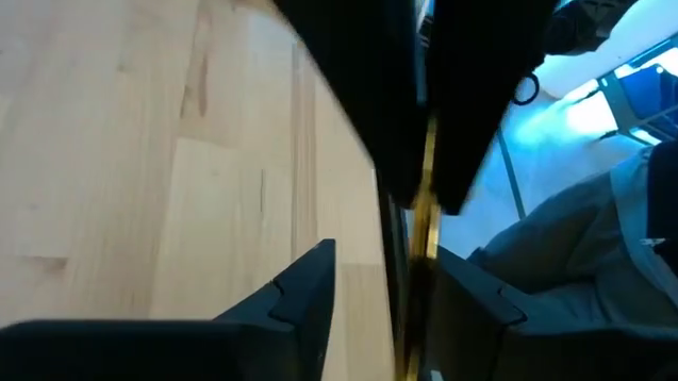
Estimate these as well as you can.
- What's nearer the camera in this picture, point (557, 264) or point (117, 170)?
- point (117, 170)
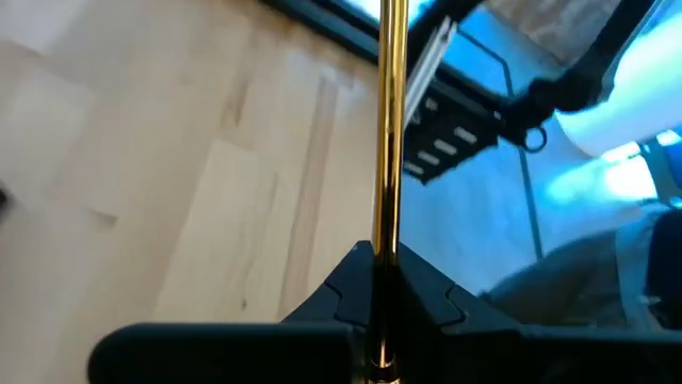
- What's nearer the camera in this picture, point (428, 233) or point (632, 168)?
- point (428, 233)
